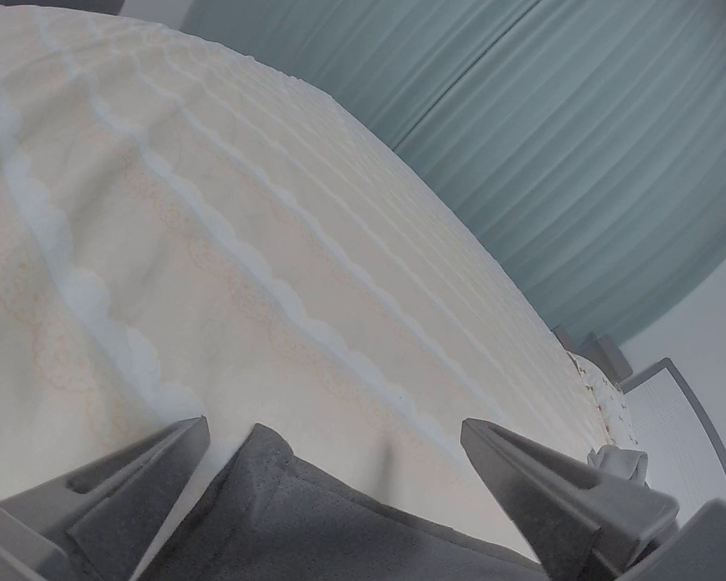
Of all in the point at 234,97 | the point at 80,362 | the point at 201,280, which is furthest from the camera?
the point at 234,97

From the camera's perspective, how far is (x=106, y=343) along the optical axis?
67 millimetres

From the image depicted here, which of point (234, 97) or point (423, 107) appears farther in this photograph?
point (423, 107)

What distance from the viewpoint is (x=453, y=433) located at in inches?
6.73

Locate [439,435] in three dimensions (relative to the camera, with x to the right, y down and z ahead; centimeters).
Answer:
(4.9, 9.0, 16.0)

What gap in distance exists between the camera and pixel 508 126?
3.640 feet

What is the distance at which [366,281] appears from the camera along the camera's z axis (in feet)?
0.690

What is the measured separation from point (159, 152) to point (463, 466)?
27.7 cm

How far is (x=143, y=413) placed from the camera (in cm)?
6.5

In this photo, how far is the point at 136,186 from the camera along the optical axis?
0.352 ft

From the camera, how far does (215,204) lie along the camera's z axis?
0.471ft

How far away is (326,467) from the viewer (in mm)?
99

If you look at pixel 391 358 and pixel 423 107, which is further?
pixel 423 107

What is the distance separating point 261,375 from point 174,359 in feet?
0.114

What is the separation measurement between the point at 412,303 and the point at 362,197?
0.534ft

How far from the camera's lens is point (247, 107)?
283 mm

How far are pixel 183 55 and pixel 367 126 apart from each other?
3.749 feet

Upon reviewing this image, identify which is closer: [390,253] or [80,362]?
[80,362]

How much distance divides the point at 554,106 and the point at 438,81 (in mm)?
560

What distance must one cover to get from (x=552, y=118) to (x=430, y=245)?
1.245m

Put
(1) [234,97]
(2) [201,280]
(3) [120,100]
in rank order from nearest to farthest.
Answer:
(2) [201,280], (3) [120,100], (1) [234,97]

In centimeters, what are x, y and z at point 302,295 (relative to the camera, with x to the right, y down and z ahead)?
(-3.3, 0.3, 15.1)

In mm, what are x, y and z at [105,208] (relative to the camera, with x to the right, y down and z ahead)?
(-113, -37, 89)
